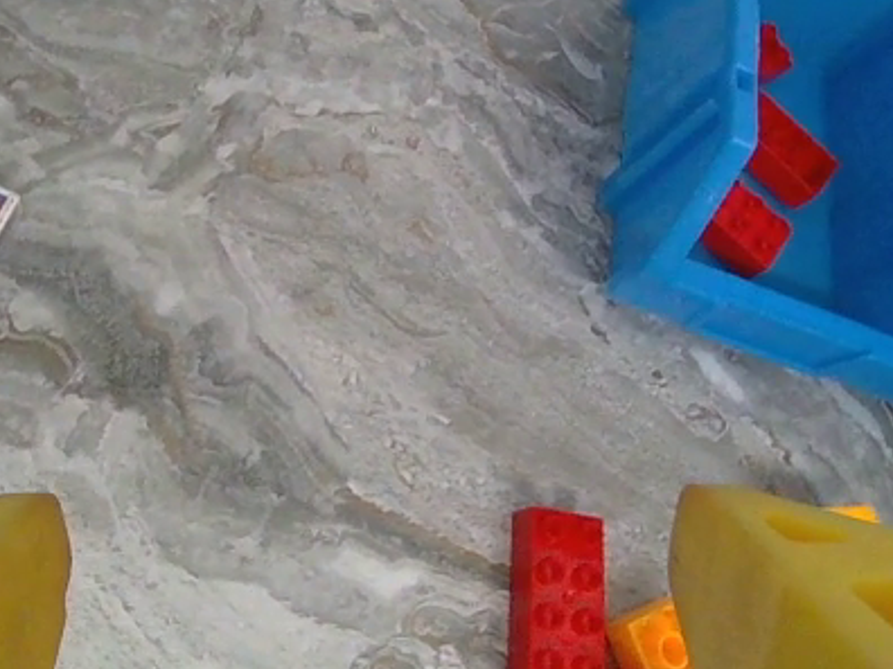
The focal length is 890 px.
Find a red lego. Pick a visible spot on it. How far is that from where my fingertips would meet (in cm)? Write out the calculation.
Where the fingertips would meet: pixel (366, 539), depth ≈ 9.3 cm
Red lego: pixel (555, 582), depth ≈ 33.6 cm
Ahead = object depth - fingertip depth = 33.6 - 9.3 = 24.3 cm
Right of the fingertips ≈ 7.6 cm
Down from the fingertips ≈ 10.8 cm
Distance = √(ahead² + right² + down²) = √(24.3² + 7.6² + 10.8²) = 27.7 cm
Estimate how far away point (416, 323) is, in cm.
39.1
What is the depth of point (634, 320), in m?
0.424
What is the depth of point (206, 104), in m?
0.411
